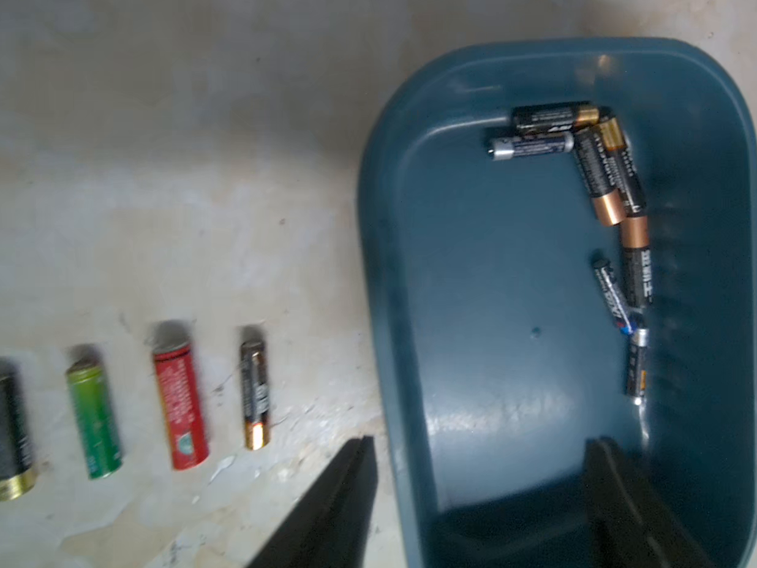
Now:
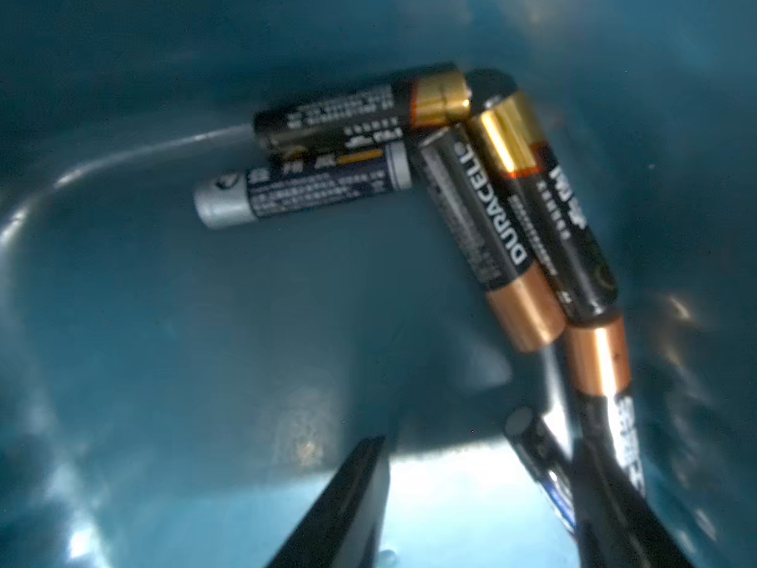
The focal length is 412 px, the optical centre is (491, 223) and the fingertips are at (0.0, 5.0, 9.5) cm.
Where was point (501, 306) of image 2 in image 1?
[598, 205]
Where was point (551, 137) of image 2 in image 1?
[626, 135]
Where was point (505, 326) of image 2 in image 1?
[598, 215]
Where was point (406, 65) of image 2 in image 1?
[574, 99]
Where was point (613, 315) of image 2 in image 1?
[643, 213]
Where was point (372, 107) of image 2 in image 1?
[563, 115]
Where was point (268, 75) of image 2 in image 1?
[522, 96]
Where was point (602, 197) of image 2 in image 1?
[643, 162]
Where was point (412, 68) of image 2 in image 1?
[575, 101]
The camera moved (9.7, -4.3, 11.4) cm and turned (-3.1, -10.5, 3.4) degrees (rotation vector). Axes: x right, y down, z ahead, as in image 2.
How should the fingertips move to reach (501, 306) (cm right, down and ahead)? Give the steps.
In image 1: (598, 205)
Lens distortion: small
Without the rotation = (598, 205) rotated by (3.1, 10.5, -3.4) degrees = (682, 171)
Disparity in x = 682 − 501 = 181 px
Pixels from centre = 682 − 491 = 191 px
Depth = (focal length × move right − pixels from centre × move ahead) ÷ disparity = (412 × 9.7 − 191 × 11.4) ÷ 181 = (3996.4 − 2177.4) ÷ 181 = 1819 ÷ 181 = 10.0 cm
Right of the camera = (x − centre x) × depth ÷ focal length = (501 − 491) × 10.0 ÷ 412 = 0.2 cm
Down from the camera = (y − centre y) × depth ÷ focal length = (306 − 223) × 10.0 ÷ 412 = 2.0 cm
Offset = (right, down, depth) − fingertips = (0.2, 2.0, 10.0) − (0.0, 5.0, 9.5) = (0.2, -3.0, 0.5) cm
Would closing now pinch that exact spot? no
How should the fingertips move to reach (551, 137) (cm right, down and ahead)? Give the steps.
In image 1: (626, 135)
Lens distortion: small
Without the rotation = (626, 135) rotated by (3.1, 10.5, -3.4) degrees = (712, 92)
Disparity in x = 712 − 551 = 161 px
Pixels from centre = 712 − 491 = 221 px
Depth = (focal length × move right − pixels from centre × move ahead) ÷ disparity = (412 × 9.7 − 221 × 11.4) ÷ 161 = (3996.4 − 2519.4) ÷ 161 = 1477 ÷ 161 = 9.2 cm
Right of the camera = (x − centre x) × depth ÷ focal length = (551 − 491) × 9.2 ÷ 412 = 1.3 cm
Down from the camera = (y − centre y) × depth ÷ focal length = (137 − 223) × 9.2 ÷ 412 = -1.9 cm
Offset = (right, down, depth) − fingertips = (1.3, -1.9, 9.2) − (0.0, 5.0, 9.5) = (1.3, -6.9, -0.3) cm
Would closing now pinch that exact spot? no
